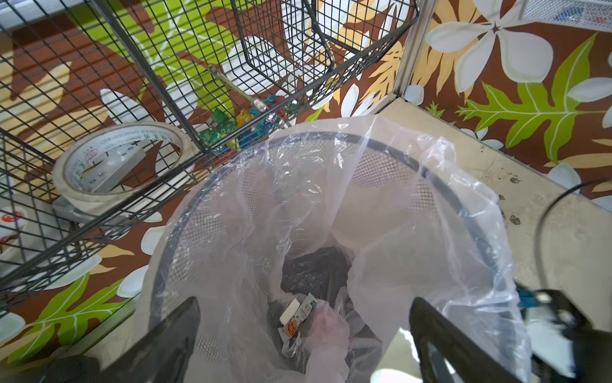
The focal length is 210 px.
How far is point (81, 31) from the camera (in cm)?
18.2
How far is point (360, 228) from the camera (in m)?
0.242
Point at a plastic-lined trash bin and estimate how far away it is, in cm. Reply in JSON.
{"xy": [347, 213], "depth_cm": 24.7}
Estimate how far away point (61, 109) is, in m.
0.204
